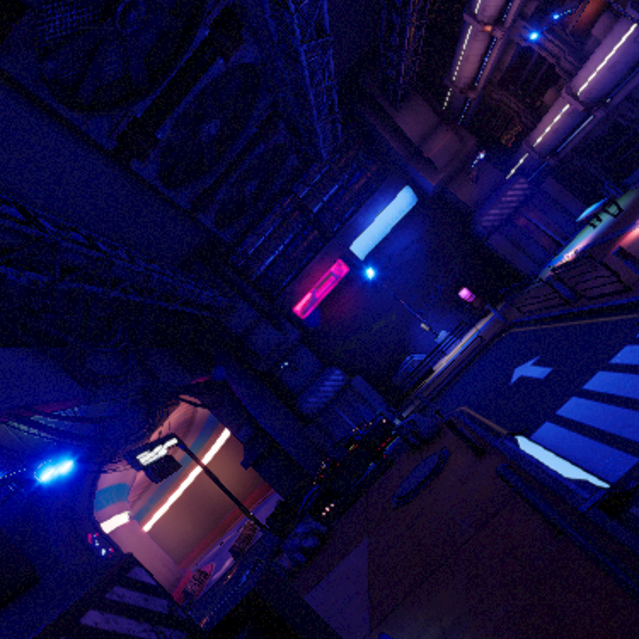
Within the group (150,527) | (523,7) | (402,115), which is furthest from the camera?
(150,527)

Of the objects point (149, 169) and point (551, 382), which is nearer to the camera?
point (551, 382)

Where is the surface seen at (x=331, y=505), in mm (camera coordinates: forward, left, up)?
(20591, -382, -7118)

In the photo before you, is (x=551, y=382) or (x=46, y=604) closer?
(x=46, y=604)

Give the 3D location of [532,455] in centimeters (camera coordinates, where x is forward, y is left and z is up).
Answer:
(999, -370, -244)

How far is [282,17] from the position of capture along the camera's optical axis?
718 inches

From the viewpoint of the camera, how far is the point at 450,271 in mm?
31154

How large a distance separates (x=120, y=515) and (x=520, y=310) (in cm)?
3636

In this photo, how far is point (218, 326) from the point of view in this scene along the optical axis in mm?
28018

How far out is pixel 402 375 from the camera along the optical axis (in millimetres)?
29321

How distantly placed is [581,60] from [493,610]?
20138 mm

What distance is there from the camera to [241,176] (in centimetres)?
2282

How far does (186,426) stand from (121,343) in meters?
40.1

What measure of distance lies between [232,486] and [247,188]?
50.4 meters

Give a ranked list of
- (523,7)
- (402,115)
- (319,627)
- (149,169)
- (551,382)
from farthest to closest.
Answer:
(402,115), (523,7), (149,169), (551,382), (319,627)

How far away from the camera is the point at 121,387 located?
17802mm

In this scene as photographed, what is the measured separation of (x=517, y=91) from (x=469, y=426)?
17491mm

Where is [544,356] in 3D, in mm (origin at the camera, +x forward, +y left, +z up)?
(15419, -5950, -1061)

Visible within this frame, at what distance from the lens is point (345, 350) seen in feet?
103

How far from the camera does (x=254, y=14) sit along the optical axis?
1684 cm

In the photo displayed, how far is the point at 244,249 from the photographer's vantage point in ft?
93.9

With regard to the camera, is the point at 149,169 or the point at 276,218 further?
the point at 276,218

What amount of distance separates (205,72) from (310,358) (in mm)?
16434
